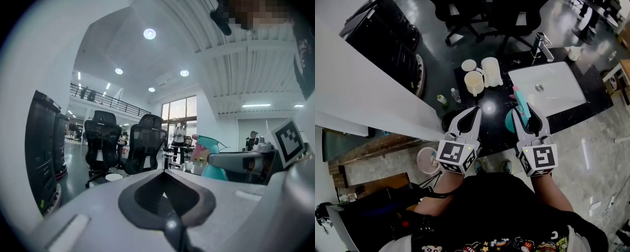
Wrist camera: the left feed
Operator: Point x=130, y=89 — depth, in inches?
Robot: 245.1 inches
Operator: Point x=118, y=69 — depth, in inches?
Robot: 169.0 inches
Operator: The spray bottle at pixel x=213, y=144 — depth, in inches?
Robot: 6.1 inches
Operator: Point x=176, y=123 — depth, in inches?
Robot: 229.9 inches
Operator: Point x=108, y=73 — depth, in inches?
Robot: 179.9 inches
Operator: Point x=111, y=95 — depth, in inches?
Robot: 229.5 inches
